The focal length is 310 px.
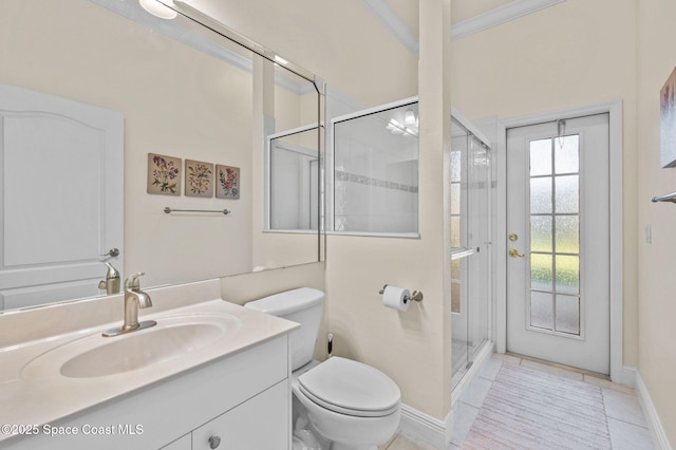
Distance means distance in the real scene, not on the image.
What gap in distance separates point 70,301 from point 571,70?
3.31 meters

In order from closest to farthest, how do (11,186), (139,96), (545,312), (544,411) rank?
1. (11,186)
2. (139,96)
3. (544,411)
4. (545,312)

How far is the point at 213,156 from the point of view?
56.3 inches

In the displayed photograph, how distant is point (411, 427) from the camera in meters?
1.69

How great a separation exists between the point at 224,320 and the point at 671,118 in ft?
6.61

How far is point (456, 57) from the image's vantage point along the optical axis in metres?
2.87

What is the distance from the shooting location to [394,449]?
63.0 inches

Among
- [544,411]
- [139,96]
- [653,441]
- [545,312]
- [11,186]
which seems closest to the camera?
[11,186]

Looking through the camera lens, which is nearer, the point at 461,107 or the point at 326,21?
the point at 326,21

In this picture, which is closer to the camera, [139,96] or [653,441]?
[139,96]

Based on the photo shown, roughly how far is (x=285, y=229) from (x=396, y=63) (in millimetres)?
2019

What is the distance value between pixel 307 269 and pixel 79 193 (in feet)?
3.87

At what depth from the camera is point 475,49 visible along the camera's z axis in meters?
2.77

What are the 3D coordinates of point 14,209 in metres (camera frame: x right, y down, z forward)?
(-0.98, -0.05, 0.93)

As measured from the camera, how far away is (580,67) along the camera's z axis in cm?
231

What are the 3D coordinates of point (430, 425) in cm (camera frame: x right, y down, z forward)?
(49, 106, 162)

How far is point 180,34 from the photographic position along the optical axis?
1.31m

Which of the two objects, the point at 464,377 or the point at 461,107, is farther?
the point at 461,107

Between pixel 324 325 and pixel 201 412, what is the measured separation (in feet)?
4.04

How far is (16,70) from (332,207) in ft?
4.95

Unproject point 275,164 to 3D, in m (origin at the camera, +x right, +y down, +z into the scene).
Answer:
(-0.36, -0.35, 1.77)

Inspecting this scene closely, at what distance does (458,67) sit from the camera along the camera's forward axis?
2857 millimetres

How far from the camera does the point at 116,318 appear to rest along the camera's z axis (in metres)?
1.11
